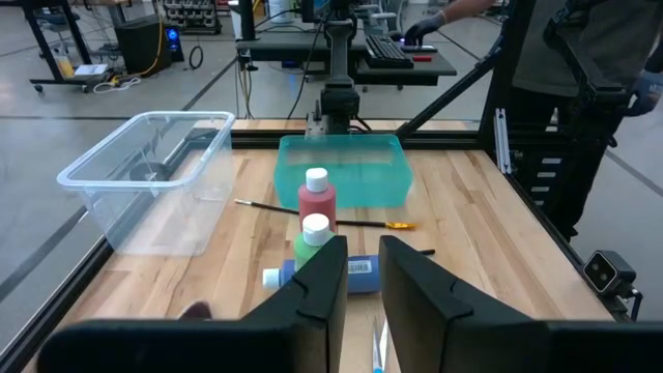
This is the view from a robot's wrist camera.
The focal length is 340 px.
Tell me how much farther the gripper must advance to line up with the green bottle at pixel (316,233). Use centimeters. 20.2 centimeters
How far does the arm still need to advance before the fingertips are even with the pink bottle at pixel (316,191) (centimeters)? 30.1 centimeters
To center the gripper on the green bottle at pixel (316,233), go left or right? Left
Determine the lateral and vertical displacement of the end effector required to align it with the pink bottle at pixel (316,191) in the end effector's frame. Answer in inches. Left: 1.3 inches; down: 3.6 inches
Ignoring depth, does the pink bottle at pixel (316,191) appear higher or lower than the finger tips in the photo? Higher
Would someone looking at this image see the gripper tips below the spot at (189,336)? No
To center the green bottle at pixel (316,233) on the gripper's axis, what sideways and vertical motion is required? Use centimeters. Left: 2.8 centimeters; down: 9.9 centimeters
